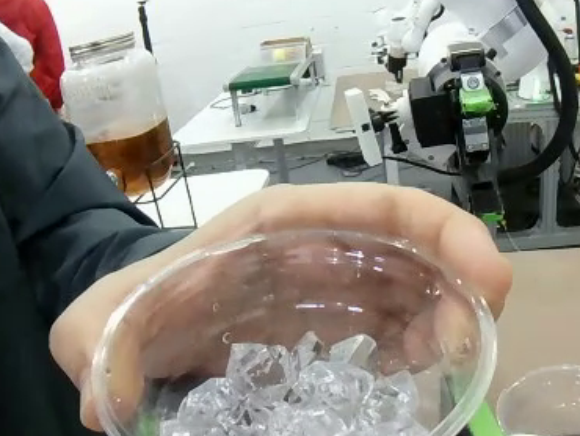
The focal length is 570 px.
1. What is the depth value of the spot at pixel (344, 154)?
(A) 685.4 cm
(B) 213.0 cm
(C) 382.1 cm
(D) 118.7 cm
C
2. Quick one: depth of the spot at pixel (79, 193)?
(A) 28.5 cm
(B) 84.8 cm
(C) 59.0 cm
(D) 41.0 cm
D
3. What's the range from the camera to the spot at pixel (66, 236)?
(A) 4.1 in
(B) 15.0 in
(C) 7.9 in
B
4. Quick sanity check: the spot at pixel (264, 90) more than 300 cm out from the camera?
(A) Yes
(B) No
B
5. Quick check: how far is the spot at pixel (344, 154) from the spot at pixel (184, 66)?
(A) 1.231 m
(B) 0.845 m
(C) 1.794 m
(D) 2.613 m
A
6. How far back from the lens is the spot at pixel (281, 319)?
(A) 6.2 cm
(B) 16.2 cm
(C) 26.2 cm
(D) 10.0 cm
B
